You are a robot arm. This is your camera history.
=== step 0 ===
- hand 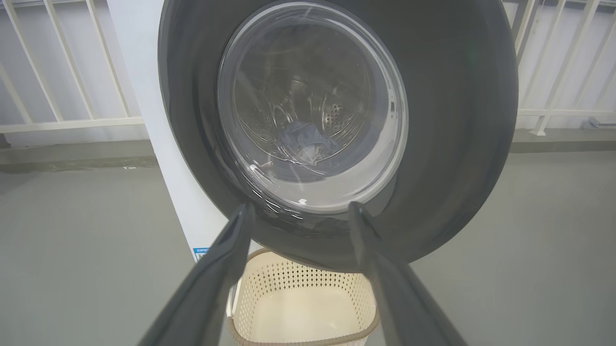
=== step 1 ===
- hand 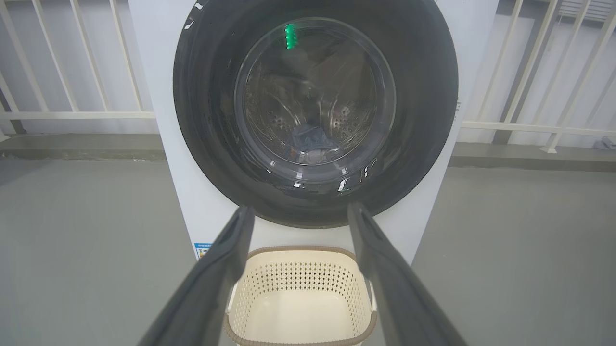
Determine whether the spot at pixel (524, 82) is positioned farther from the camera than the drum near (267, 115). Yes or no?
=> yes
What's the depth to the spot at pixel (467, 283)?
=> 616 mm or so.
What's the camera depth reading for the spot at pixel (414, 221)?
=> Depth: 544 mm.
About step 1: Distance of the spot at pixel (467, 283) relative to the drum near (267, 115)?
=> Roughly 674 mm in a straight line.
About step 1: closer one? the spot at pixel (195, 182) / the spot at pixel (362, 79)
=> The spot at pixel (362, 79) is nearer the lens.
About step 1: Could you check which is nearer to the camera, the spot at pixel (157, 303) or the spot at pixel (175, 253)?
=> The nearer one is the spot at pixel (157, 303).
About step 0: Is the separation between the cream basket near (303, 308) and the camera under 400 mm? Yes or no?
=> no
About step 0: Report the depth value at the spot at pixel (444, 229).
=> Somewhere near 272 mm.
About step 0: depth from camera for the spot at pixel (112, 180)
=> Its depth is about 1036 mm.
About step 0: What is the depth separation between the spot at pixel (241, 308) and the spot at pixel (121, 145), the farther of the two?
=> 673 mm, approximately.
